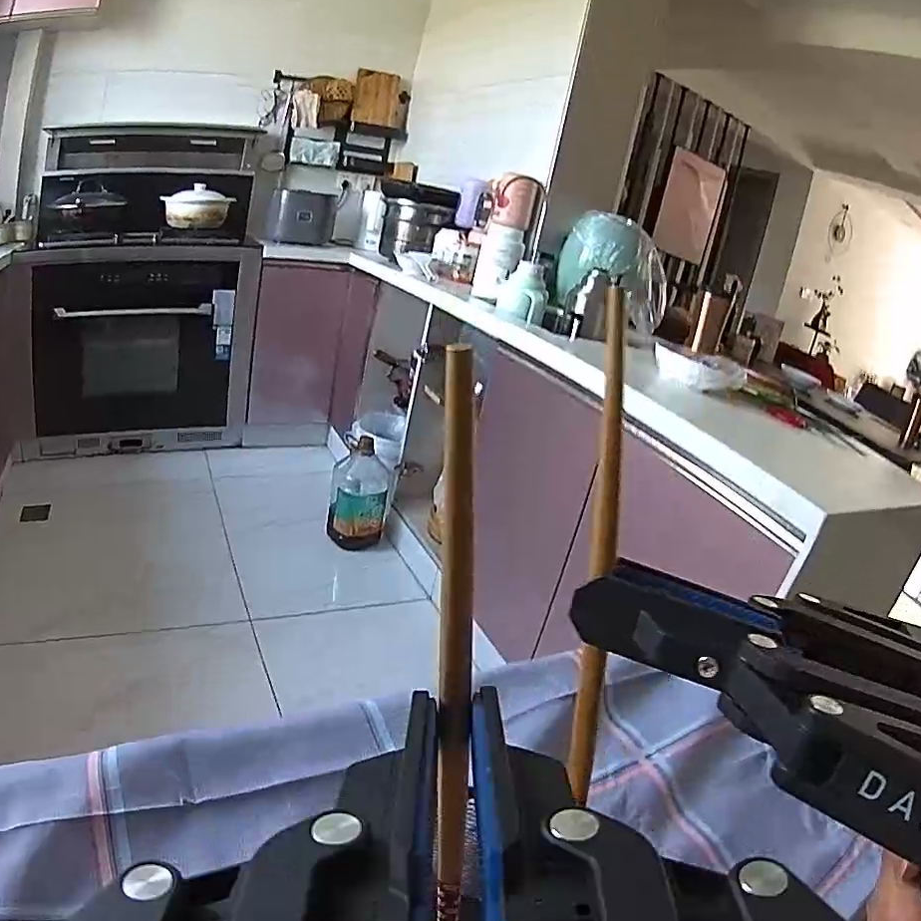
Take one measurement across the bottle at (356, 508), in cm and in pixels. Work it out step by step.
Physical span ≈ 34.8 cm
Opposite edges: (351, 549), (367, 435)
Span in the image = √((367 − 351)² + (549 − 435)²) = 115 px
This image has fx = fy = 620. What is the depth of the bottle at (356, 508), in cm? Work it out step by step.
Distance = focal length × physical span ÷ span in the image = 620 × 34.8 ÷ 115 = 187.6 cm
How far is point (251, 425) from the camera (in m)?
2.273
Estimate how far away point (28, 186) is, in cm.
167.8
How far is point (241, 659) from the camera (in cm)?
139.2
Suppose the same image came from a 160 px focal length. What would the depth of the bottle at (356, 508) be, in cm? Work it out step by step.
Distance = focal length × physical span ÷ span in the image = 160 × 34.8 ÷ 115 = 48.4 cm
